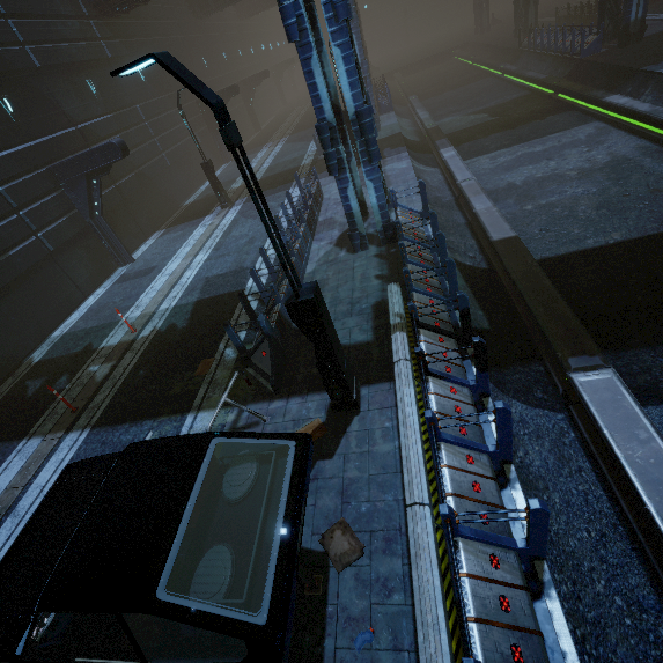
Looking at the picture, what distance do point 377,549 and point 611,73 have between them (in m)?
23.8

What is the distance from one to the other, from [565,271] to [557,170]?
21.8 feet

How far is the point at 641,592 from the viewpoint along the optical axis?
4.57 metres

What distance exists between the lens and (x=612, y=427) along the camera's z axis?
554cm

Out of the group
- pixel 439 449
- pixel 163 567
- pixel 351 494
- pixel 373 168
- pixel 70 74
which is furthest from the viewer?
pixel 70 74

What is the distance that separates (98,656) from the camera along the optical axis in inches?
136

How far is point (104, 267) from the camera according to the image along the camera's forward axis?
57.4 ft

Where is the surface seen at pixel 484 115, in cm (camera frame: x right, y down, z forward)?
(901, -1284, 2237)

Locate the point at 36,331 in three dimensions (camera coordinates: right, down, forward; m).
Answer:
(-11.27, 0.00, 13.77)

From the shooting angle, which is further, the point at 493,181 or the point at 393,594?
the point at 493,181

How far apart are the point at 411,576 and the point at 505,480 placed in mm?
1696

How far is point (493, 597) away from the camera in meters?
3.68

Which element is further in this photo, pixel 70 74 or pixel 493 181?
pixel 70 74

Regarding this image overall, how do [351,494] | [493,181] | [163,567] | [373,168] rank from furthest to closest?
[493,181] → [373,168] → [351,494] → [163,567]

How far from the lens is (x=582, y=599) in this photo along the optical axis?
4332 millimetres

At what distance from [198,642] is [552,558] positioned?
13.2ft

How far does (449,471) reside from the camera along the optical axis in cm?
463

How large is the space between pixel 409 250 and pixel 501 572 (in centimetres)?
695

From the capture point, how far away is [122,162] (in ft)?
64.9

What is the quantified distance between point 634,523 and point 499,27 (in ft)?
183

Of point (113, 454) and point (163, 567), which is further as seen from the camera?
point (113, 454)

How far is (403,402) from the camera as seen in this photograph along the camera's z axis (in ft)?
18.0

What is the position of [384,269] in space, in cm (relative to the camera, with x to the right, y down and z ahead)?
(144, -172, 1024)
